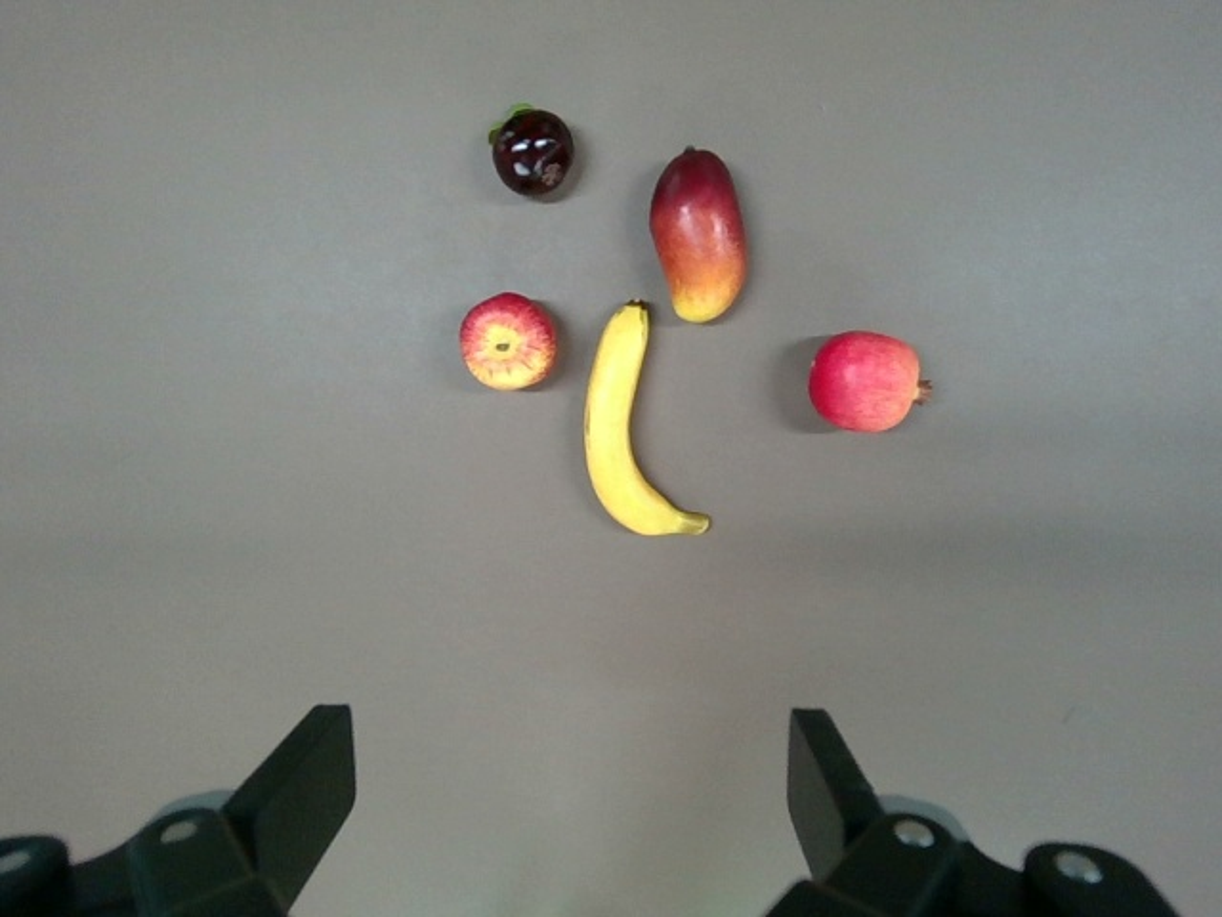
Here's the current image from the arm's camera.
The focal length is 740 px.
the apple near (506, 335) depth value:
54.1 cm
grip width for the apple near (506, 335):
7.0 cm
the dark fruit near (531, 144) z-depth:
53.3 cm
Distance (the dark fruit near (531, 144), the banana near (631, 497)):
27.3 cm
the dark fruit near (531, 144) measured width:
6.2 cm
